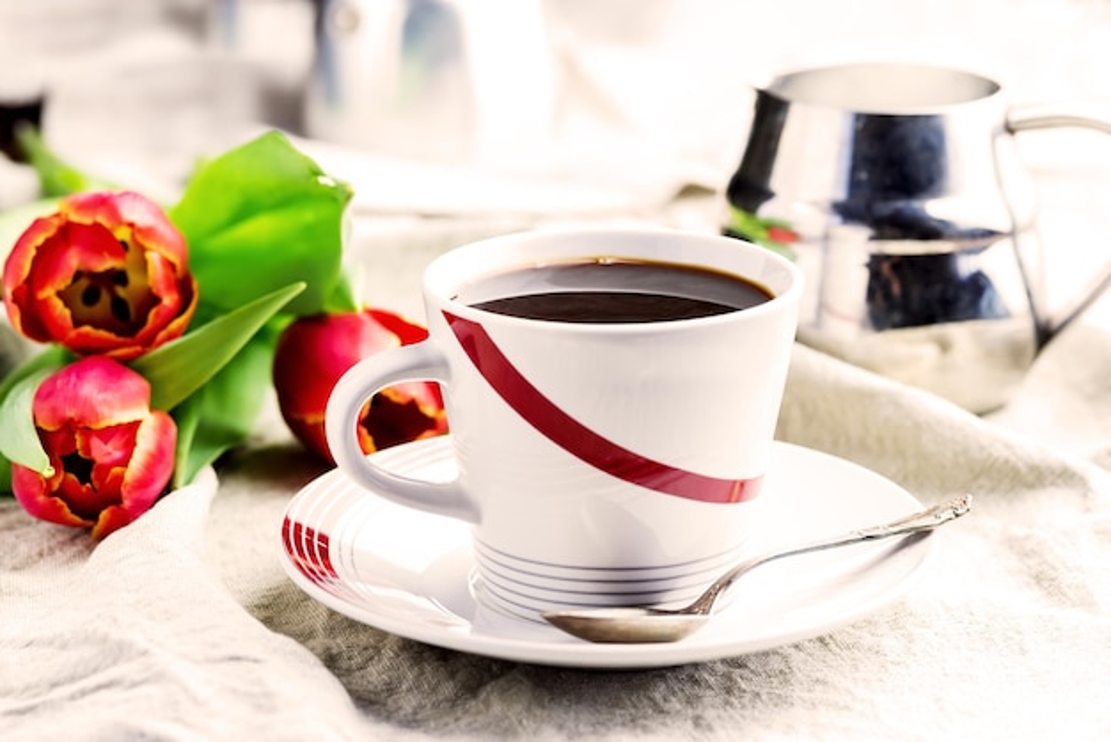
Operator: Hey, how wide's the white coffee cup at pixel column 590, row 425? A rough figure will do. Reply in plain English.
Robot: The breadth of the white coffee cup at pixel column 590, row 425 is about 8 cm.
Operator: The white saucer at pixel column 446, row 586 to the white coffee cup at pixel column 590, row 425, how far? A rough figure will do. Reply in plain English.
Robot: The direct distance between the white saucer at pixel column 446, row 586 and the white coffee cup at pixel column 590, row 425 works out to 6 cm.
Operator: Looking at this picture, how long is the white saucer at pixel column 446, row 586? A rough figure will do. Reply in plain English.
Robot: The true length of the white saucer at pixel column 446, row 586, not its pixel size, is 15 cm.
